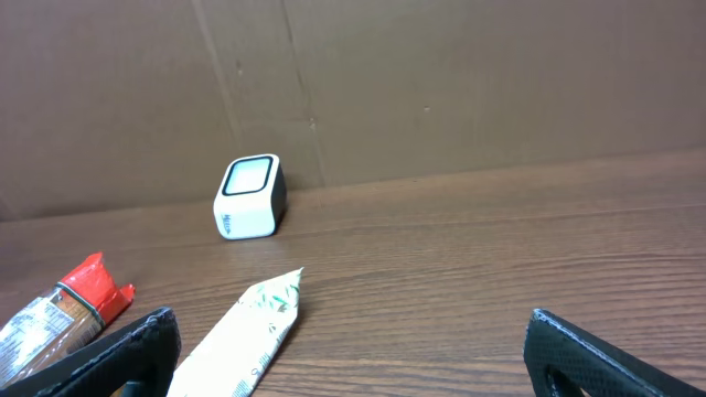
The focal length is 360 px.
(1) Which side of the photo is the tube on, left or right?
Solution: Left.
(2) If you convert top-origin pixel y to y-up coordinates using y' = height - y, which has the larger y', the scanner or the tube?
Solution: The scanner.
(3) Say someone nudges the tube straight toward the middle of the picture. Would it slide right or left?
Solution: Right.
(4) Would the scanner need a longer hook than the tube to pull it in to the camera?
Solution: Yes.
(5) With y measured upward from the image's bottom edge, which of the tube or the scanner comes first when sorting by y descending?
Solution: The scanner.
